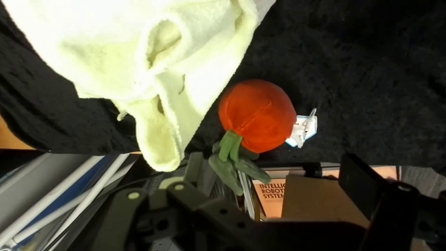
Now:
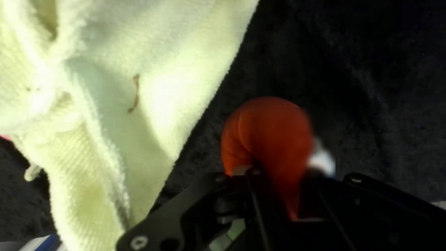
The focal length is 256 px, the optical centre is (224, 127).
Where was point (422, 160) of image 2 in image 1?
[372, 134]
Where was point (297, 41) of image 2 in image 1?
[289, 46]
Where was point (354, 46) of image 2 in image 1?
[328, 54]
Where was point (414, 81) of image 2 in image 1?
[368, 80]
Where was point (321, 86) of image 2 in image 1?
[304, 77]
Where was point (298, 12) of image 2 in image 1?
[291, 27]
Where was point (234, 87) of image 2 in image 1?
[246, 71]
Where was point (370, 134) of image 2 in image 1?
[337, 112]
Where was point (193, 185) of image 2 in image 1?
on the gripper
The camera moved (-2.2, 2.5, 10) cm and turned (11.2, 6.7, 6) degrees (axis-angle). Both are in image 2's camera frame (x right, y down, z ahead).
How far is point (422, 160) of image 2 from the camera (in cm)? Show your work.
Match in image 1: (372, 134)
Lens distortion: small
Corrected for the turn = (372, 134) rotated by (-11.2, -6.7, -6) degrees = (339, 169)
Parallax in x = 339 - 422 = -83 px
Pixels from centre = 339 - 224 = 115 px
Depth = (focal length * move right - pixels from centre * move ahead) / parallax = (256 * (-2.2) - 115 * 10) / (-83) = (-563.2 - 1150) / (-83) = -1713.2 / (-83) = 20.6 cm
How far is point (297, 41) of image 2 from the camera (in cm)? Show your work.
Match in image 1: (289, 46)
Lens distortion: small
Corrected for the turn = (289, 46) rotated by (-11.2, -6.7, -6) degrees = (250, 95)
Parallax in y = 95 - 41 = 54 px
Pixels from centre = 95 - 127 = -32 px
Depth = (focal length * move down - pixels from centre * move ahead) / parallax = (256 * 2.5 - (-32) * 10) / 54 = (640 - (-320)) / 54 = 960 / 54 = 17.8 cm
